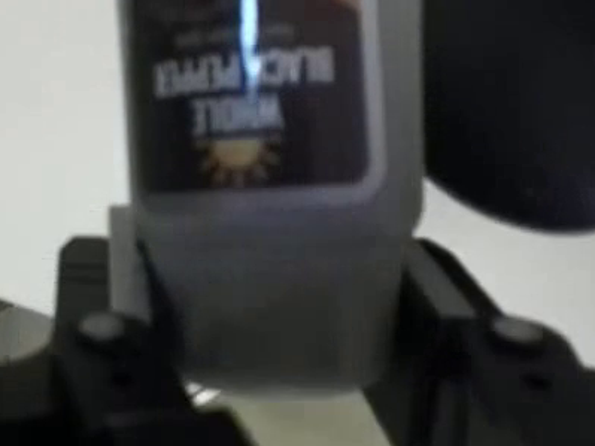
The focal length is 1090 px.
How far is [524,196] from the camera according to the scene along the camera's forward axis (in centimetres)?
28.6

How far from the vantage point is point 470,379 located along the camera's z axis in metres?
0.135

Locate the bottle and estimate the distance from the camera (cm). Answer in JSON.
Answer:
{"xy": [252, 46], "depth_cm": 12.8}

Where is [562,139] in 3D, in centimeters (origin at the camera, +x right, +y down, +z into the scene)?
(6.0, -2.0, 27.7)

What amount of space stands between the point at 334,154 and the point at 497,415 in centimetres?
3.3

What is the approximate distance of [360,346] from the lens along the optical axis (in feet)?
0.466

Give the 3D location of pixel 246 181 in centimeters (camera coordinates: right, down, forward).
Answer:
(-0.6, -0.5, 12.9)

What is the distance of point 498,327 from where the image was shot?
5.55 inches

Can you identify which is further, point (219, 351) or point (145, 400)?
point (219, 351)

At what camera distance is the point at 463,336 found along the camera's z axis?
0.142m

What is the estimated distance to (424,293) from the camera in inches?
5.98

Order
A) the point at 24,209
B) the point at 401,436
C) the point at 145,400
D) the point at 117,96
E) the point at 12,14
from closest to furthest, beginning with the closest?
the point at 145,400 < the point at 401,436 < the point at 12,14 < the point at 117,96 < the point at 24,209

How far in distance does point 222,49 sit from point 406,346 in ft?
0.172

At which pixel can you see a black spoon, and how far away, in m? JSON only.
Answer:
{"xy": [556, 35], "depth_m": 0.259}

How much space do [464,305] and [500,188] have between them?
0.458ft

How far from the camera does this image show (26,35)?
0.900ft

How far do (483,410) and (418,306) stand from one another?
0.99 inches

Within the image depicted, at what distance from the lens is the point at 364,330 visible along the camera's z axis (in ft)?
0.466
